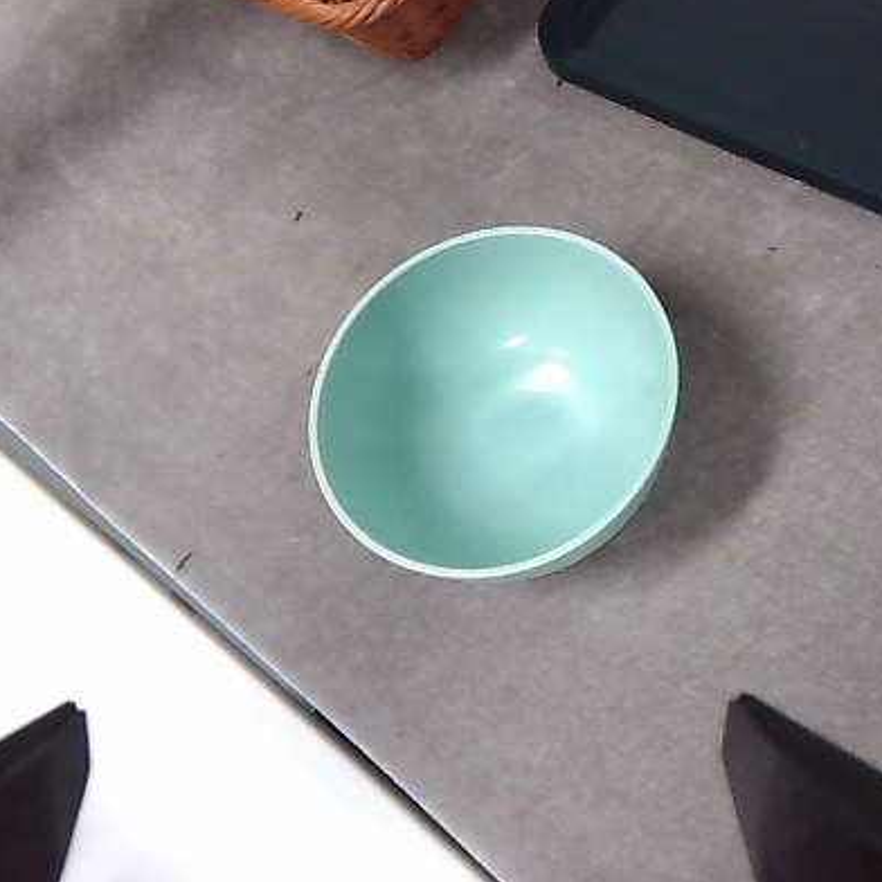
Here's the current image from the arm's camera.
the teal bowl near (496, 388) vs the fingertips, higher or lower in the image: Higher.
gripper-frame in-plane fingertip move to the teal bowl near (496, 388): 0.032 metres to the right / 0.028 metres down.
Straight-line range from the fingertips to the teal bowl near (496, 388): 0.257 metres.
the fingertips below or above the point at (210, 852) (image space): Above.
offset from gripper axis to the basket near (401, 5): 0.002 metres to the left / 0.102 metres up.
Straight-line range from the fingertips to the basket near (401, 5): 0.332 metres.
